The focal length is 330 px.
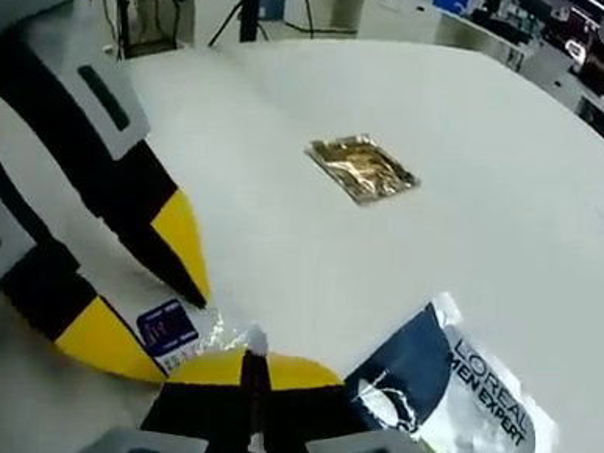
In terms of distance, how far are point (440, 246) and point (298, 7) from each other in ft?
11.861

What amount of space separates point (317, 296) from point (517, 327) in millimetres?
123

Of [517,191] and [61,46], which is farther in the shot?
[517,191]

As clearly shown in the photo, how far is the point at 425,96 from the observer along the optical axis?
0.375 meters

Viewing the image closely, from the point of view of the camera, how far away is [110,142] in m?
0.092

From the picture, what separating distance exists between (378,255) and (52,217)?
0.617ft

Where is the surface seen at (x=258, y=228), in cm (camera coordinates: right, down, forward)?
(-2.3, 0.1, 17.7)

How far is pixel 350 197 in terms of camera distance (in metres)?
0.208

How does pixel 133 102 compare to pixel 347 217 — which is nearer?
pixel 133 102

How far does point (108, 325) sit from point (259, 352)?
0.064 metres

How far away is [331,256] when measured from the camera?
6.78 inches

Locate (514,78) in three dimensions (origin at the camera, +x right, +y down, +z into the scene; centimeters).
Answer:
(57.4, -36.7, 67.3)

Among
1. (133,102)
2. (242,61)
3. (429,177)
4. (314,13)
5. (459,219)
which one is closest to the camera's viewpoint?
(133,102)

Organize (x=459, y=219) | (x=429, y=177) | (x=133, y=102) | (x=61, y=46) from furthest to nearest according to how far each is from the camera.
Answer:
(x=429, y=177) > (x=459, y=219) > (x=133, y=102) > (x=61, y=46)

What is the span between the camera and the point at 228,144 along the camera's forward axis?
226 mm

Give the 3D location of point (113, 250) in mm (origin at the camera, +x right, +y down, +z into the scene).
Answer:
(-95, 13, 147)

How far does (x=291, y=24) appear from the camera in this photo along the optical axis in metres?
3.159

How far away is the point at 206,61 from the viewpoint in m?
0.341

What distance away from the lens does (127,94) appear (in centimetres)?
9.8

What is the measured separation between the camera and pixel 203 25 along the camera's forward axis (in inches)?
68.41

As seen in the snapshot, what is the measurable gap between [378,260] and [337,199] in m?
0.050

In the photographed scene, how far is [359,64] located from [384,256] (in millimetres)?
334
